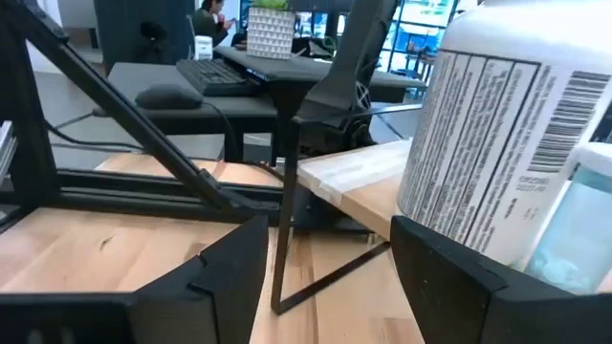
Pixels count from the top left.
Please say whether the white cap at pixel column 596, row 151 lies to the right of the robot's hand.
yep
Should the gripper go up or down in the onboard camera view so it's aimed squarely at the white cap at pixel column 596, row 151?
up
